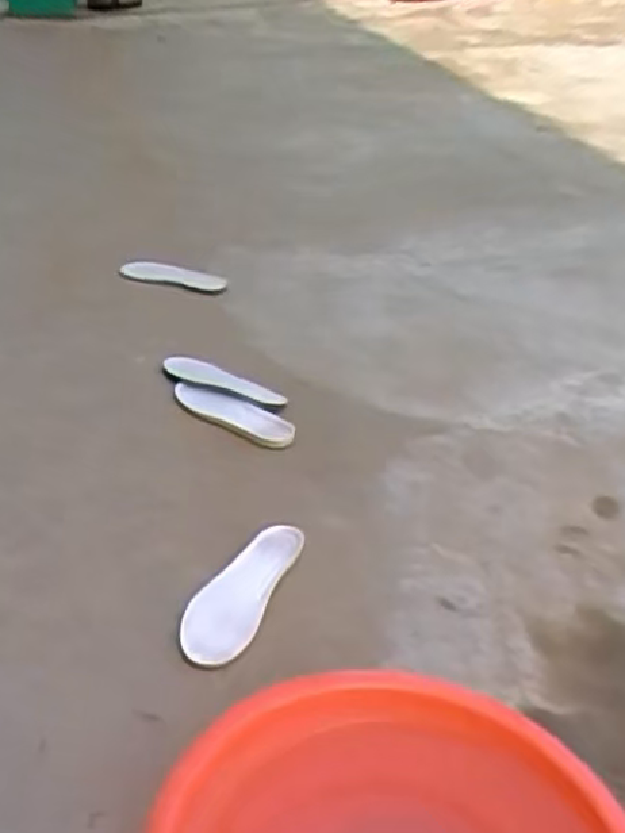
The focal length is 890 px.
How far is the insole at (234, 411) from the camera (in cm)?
134.1
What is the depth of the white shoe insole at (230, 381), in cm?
141.2
